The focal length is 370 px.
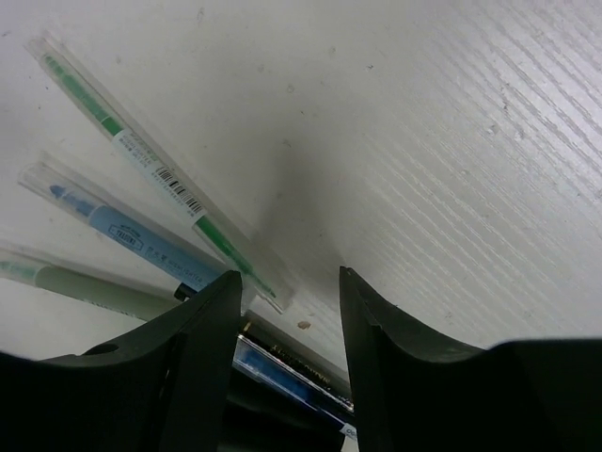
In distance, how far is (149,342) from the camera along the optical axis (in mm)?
78

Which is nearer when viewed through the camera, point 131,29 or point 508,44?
point 508,44

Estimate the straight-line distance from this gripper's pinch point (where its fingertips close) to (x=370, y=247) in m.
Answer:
0.034

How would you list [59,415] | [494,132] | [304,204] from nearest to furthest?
[59,415] → [494,132] → [304,204]

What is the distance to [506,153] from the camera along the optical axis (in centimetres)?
12.7

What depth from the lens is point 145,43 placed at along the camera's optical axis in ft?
0.477

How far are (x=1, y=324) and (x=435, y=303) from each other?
0.773ft

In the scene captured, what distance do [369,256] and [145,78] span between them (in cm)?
11.5

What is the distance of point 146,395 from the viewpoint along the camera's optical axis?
6.1cm

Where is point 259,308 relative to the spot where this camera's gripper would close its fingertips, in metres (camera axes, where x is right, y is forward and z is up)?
(-0.014, 0.018, -0.017)

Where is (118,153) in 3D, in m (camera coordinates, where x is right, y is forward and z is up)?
(-0.081, 0.162, 0.033)

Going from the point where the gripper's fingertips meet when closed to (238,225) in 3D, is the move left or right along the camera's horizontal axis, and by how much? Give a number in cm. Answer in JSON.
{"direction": "left", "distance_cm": 2.2}

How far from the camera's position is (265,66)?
13.7 cm

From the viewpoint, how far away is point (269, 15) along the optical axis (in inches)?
5.20

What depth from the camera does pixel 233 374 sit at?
0.172 m

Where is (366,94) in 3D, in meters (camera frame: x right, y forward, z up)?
(0.023, 0.132, 0.048)

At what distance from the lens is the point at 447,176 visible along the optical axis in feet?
0.439

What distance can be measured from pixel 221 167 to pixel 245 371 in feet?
0.305

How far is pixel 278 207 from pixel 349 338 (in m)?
0.059

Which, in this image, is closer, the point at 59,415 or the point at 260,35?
the point at 59,415

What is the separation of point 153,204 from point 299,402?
0.110 meters

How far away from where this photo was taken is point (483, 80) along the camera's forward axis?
123mm

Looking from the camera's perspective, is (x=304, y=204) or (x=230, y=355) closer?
(x=230, y=355)

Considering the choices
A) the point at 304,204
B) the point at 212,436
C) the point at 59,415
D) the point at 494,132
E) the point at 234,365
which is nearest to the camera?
the point at 59,415

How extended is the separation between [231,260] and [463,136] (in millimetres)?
103

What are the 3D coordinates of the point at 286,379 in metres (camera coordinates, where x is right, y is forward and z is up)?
(-0.007, 0.167, -0.068)

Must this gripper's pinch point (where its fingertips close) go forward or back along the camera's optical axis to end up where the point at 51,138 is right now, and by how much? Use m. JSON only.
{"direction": "forward", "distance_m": 0.019}
